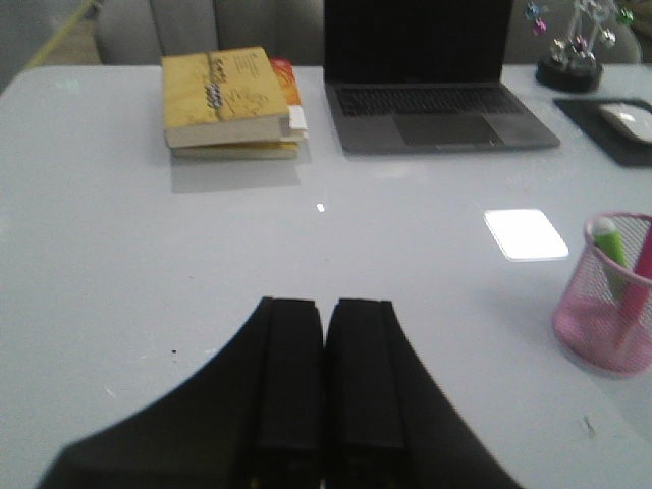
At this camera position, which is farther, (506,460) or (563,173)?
(563,173)

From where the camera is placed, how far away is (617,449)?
351 millimetres

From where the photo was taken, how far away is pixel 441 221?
1.809ft

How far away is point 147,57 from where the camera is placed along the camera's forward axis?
40.31 inches

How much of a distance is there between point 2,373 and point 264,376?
379mm

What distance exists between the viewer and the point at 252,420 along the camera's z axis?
74mm

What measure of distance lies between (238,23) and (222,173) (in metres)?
0.627

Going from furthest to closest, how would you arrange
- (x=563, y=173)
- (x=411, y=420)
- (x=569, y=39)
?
(x=569, y=39)
(x=563, y=173)
(x=411, y=420)

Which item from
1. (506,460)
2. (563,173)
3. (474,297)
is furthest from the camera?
(563,173)

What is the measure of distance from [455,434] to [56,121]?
748 mm

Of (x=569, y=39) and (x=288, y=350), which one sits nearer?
(x=288, y=350)

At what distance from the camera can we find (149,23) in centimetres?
101.9

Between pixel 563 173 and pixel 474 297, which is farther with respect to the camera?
pixel 563 173

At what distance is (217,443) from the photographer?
6.6 centimetres

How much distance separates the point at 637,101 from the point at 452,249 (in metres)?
0.544

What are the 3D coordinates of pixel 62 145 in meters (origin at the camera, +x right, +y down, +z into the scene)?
(-0.337, -0.098, 0.643)

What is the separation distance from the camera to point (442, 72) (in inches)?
32.56

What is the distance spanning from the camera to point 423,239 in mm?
524

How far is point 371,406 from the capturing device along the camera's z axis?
0.079 metres

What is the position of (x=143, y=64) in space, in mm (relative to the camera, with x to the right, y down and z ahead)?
(-372, -318, 1019)

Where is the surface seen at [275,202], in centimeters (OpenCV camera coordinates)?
(-5.8, -2.2, 56.6)

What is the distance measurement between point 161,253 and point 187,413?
440mm

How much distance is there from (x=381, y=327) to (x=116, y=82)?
2.676 feet
